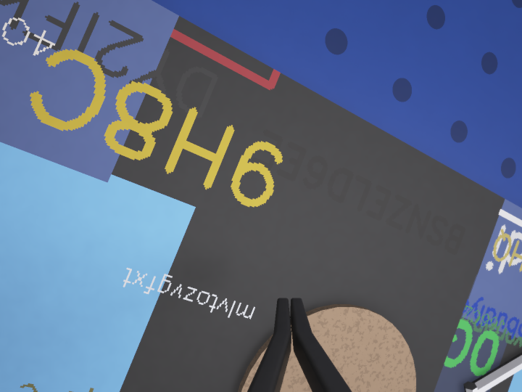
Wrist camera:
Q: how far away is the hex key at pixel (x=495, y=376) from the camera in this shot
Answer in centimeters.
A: 21.6 centimeters.
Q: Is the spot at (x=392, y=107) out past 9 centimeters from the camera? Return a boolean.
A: True
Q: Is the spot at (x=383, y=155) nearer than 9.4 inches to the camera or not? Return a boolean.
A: True
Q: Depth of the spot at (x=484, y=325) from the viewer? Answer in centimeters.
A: 21.7 centimeters.
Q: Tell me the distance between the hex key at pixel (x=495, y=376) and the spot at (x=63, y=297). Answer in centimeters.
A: 24.5 centimeters.
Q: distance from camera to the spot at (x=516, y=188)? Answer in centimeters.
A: 22.1 centimeters.
